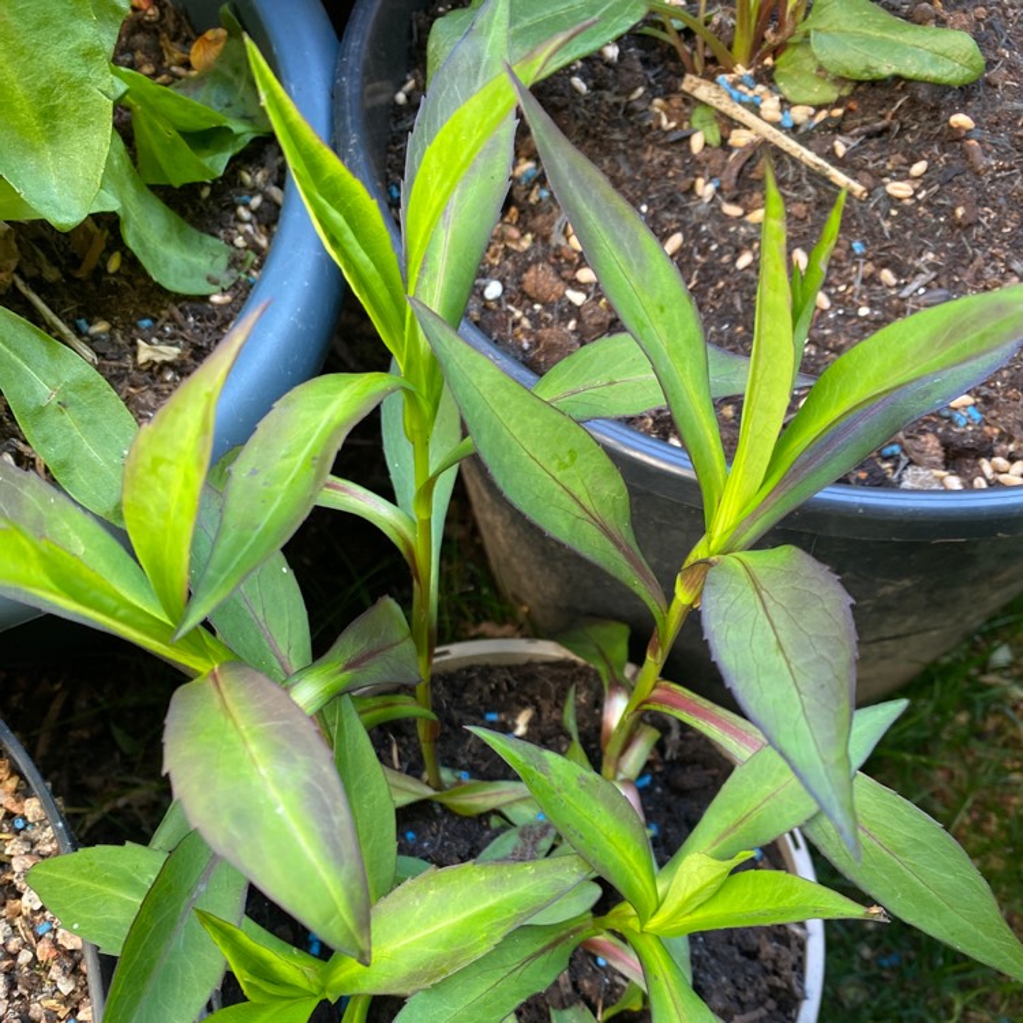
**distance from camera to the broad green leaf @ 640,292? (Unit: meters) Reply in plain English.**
Looking through the camera, the broad green leaf @ 640,292 is about 0.421 m away.

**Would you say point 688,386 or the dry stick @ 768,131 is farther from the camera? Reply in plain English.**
Between the dry stick @ 768,131 and point 688,386, the one that lies farther from the camera is the dry stick @ 768,131.

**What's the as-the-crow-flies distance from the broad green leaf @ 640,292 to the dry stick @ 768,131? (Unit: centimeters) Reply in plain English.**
The Euclidean distance from the broad green leaf @ 640,292 to the dry stick @ 768,131 measures 22.6 cm.

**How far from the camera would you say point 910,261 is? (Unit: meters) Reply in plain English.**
From the viewpoint of this photo, point 910,261 is 0.601 m away.

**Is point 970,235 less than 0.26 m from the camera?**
nope

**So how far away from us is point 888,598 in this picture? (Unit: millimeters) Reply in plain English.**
Point 888,598 sits 587 mm from the camera.

